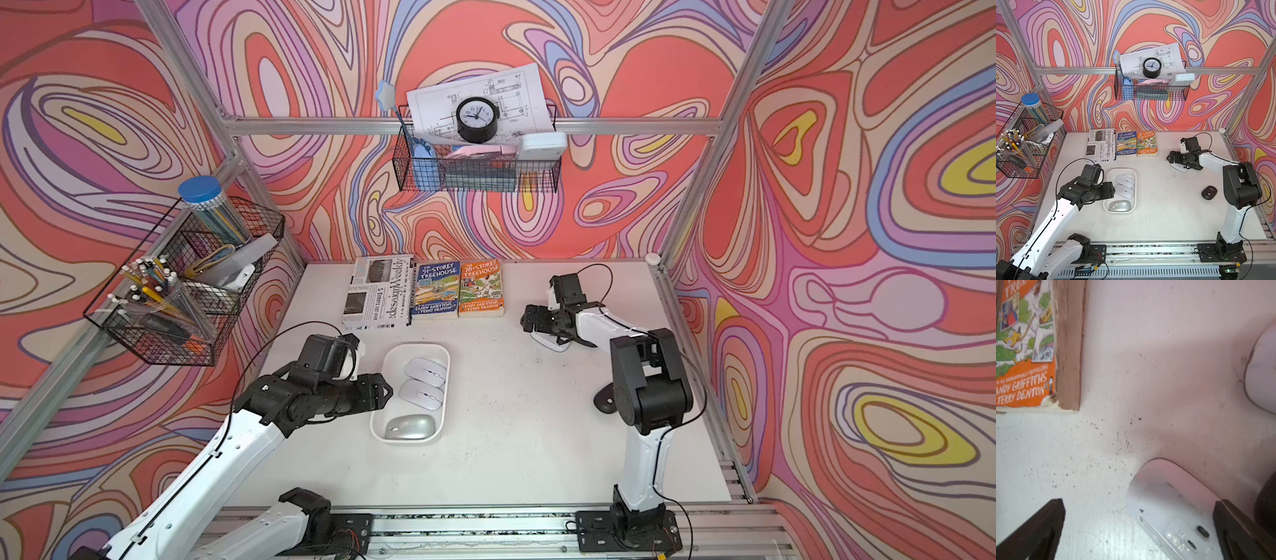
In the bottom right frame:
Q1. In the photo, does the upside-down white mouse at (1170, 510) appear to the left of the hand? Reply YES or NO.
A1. NO

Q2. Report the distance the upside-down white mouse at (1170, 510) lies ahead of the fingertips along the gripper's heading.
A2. 0.4 in

